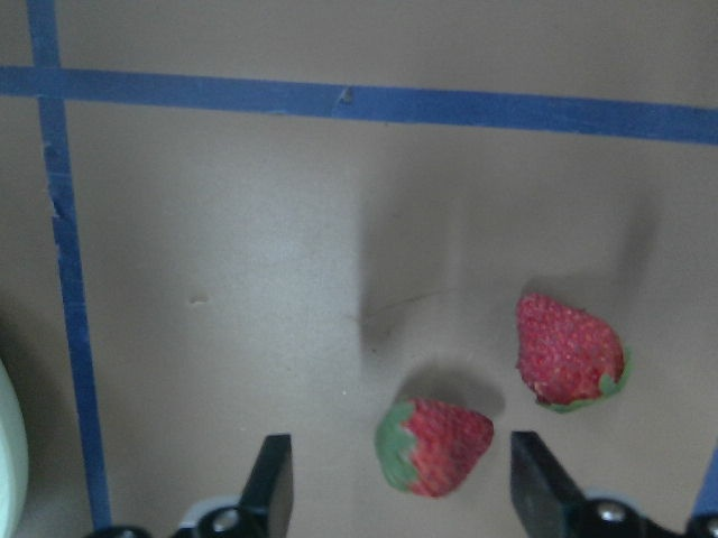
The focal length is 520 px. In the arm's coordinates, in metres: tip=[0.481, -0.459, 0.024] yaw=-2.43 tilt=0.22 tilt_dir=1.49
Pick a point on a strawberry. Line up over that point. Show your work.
Strawberry: at (430, 442)
Where the gripper would land: (403, 439)
Error right in the image ≈ 0.008 m
Error up in the image ≈ 0.001 m
Image right, in the arm's axes = (cos(yaw), sin(yaw)) = (cos(-2.43), sin(-2.43)) = (-0.757, -0.653)
Image up, in the arm's axes = (-sin(yaw), cos(yaw)) = (0.653, -0.757)
Move = error right × image right + error up × image up = 0.008 × (-0.757, -0.653) + 0.001 × (0.653, -0.757) = (-0.005, -0.006) m
Goal = tip + move = (0.481, -0.459) + (-0.005, -0.006) = (0.476, -0.465) m
Length of the move = √((-0.005)² + (-0.006)²) = 0.008 m
Lined up before moving (within 0.02 m)? 0.008 < 0.02, so yes
